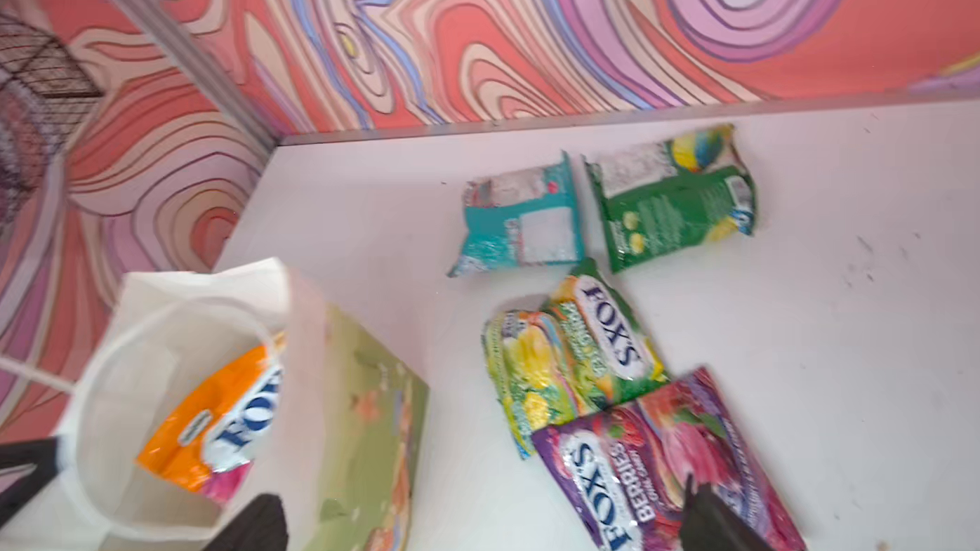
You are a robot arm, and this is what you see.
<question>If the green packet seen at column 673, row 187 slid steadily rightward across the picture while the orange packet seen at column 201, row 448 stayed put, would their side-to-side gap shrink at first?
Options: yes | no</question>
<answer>no</answer>
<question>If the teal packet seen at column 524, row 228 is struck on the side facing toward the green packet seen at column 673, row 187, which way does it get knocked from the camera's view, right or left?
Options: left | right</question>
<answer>left</answer>
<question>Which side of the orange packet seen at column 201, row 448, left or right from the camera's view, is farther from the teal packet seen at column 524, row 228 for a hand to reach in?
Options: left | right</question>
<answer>left</answer>
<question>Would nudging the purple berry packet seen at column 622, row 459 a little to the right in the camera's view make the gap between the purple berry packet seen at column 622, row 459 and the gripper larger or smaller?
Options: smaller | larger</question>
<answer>larger</answer>
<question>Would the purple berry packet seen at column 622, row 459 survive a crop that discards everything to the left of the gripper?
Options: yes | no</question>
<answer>yes</answer>
